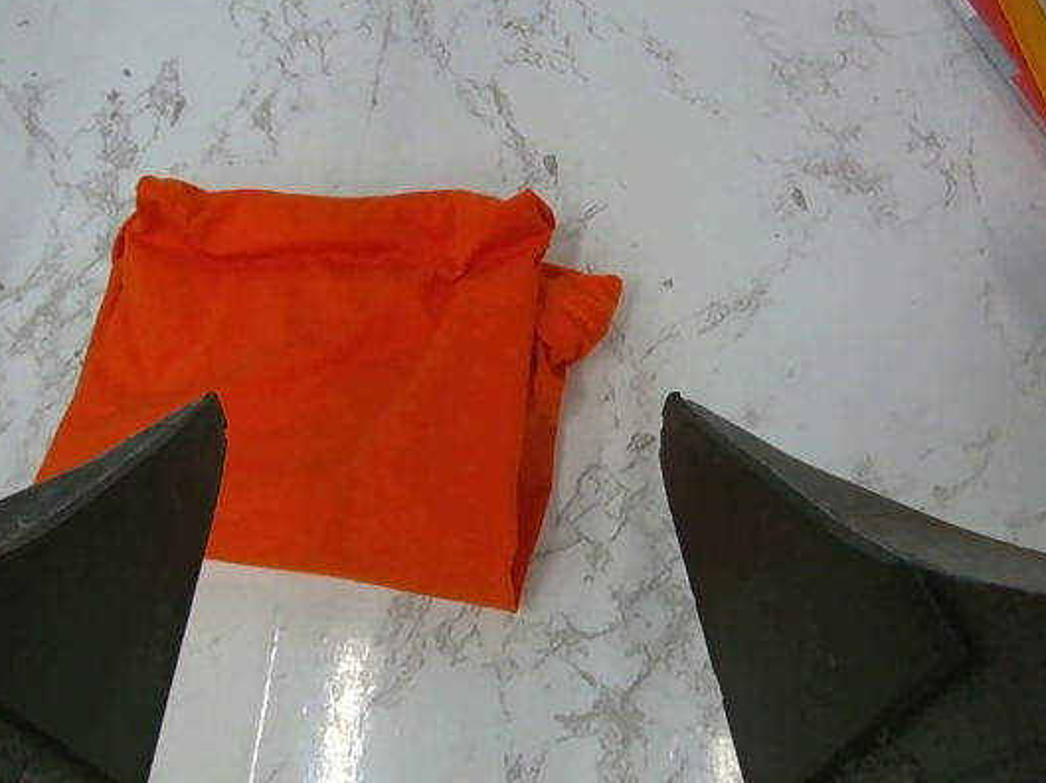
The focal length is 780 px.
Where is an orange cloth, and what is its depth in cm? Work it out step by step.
Position in the image: (384, 343)
Edges: (270, 565), (390, 199)
Size in pixels = sqrt((390 - 270)**2 + (565 - 199)**2) = 385 px
True size ~ 18.1 cm
Distance = focal length * true size / size in pixels = 780 * 18.1 / 385 = 36.7 cm
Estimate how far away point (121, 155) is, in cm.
49.7
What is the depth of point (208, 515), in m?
0.140
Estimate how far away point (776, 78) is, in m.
0.422
